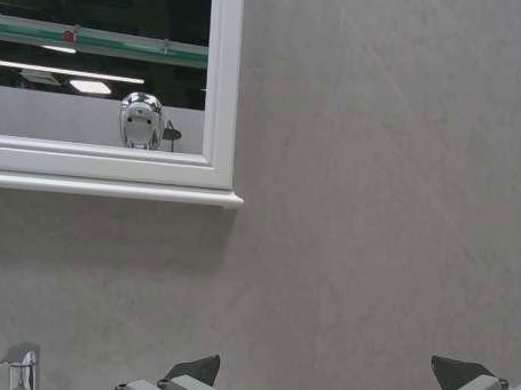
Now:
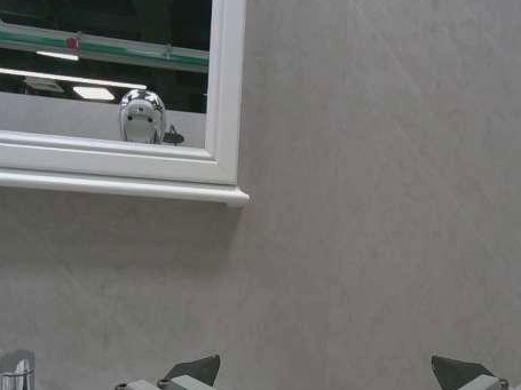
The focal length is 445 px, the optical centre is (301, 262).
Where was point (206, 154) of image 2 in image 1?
[203, 161]
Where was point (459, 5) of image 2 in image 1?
[447, 19]
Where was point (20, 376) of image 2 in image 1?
[26, 367]
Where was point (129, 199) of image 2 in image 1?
[130, 201]
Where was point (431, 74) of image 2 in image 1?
[418, 85]
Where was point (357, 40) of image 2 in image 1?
[349, 51]
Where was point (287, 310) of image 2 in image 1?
[279, 307]
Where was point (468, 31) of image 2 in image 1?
[455, 44]
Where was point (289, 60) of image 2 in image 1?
[283, 69]
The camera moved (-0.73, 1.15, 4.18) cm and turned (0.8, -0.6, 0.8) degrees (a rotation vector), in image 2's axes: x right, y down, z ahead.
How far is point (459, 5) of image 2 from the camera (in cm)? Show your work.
Same point in image 1: (447, 19)
Lens distortion: too large to triangulate
Depth by eye ≈ 76.9 cm
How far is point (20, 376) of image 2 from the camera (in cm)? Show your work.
Same point in image 1: (26, 367)
Lens distortion: small
Corrected for the turn = (26, 367) rotated by (-0.8, 0.6, -0.8) degrees = (33, 377)
Shift in x = 33 - 20 = 13 px
Pixels from centre = 33 - 301 = -268 px
Depth = (focal length * move right - pixels from centre * move ahead) / shift = (445 * (-0.73) - (-268) * 4.18) / 13 = (-324.85 - (-1120.24)) / 13 = 795.39 / 13 = 61.2 cm
